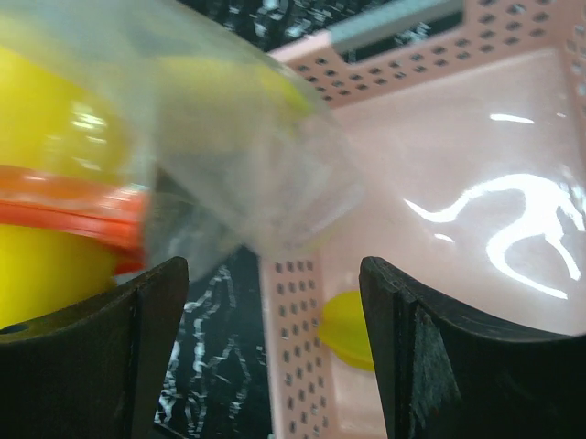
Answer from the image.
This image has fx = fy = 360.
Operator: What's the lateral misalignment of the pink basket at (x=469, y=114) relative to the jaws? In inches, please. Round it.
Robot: Roughly 6 inches to the right.
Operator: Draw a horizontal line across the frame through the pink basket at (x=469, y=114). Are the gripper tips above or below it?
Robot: In the frame, the gripper tips are below the pink basket at (x=469, y=114).
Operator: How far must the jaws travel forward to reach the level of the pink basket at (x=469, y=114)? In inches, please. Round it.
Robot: 6 inches in the pointing direction.
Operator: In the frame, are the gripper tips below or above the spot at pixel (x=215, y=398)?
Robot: The gripper tips appear above the spot at pixel (x=215, y=398) in the frame.
